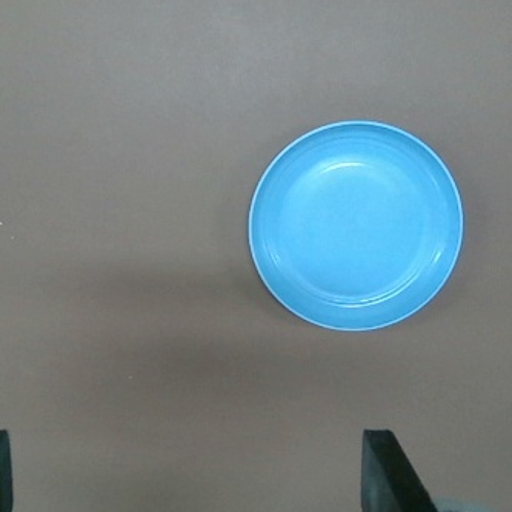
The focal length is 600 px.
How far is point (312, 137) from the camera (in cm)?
54.6
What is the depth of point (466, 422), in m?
0.594
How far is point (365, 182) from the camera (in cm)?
56.2
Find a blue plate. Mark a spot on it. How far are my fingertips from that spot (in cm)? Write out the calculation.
Where the fingertips would meet: at (188, 444), depth ~ 16.4 cm
Blue plate: at (355, 216), depth ~ 56.5 cm
Forward = object depth - fingertip depth = 56.5 - 16.4 = 40.1 cm
Right of the fingertips ~ 13.3 cm
Down from the fingertips ~ -6.5 cm
Distance = sqrt(forward**2 + right**2 + down**2) = sqrt(40.1**2 + 13.3**2 + (-6.5)**2) = 42.7 cm
